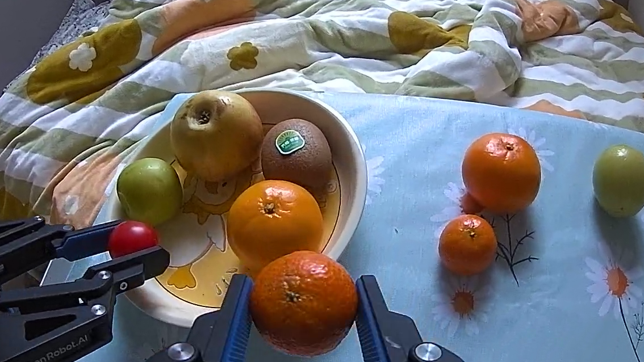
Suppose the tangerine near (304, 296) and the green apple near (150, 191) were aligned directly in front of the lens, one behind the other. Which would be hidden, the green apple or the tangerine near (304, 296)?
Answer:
the green apple
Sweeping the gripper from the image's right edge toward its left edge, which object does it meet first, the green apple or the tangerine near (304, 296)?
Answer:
the tangerine
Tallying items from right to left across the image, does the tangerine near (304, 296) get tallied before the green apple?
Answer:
yes
